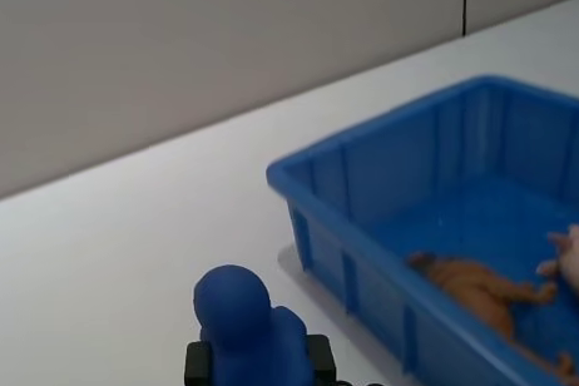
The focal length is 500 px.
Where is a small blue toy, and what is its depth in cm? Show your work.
Position in the image: (263, 381)
Endpoints: (212, 357), (306, 338)
Apparent size = √((306 − 212)² + (357 − 338)²) = 96 px
True size ≈ 3.2 cm
Depth = focal length × true size ÷ apparent size = 500 × 3.2 ÷ 96 = 16.7 cm
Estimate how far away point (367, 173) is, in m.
0.294
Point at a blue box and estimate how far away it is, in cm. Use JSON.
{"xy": [486, 164], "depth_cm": 33.5}
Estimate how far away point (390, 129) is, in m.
0.290
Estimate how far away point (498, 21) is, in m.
0.599
